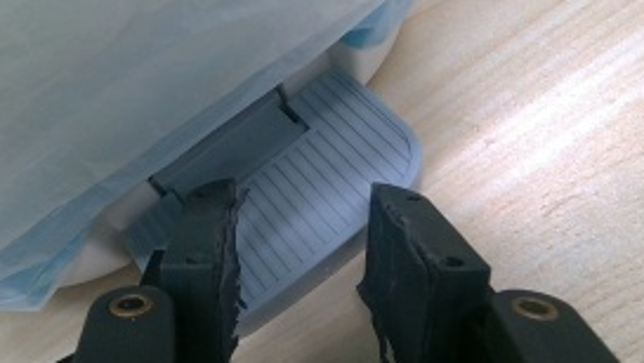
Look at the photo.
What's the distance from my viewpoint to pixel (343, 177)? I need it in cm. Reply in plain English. Pixel (343, 177) lies at roughly 11.3 centimetres from the camera.
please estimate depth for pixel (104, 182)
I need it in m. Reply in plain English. Pixel (104, 182) appears at a camera distance of 0.090 metres.
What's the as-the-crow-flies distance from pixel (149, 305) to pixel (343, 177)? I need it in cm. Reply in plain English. The straight-line distance between pixel (149, 305) and pixel (343, 177) is 5.9 centimetres.
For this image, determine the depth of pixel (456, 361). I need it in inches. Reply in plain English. Pixel (456, 361) sits 2.8 inches from the camera.
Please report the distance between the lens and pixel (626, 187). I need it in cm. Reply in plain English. Pixel (626, 187) is at a depth of 11.0 centimetres.
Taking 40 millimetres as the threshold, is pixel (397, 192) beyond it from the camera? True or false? True
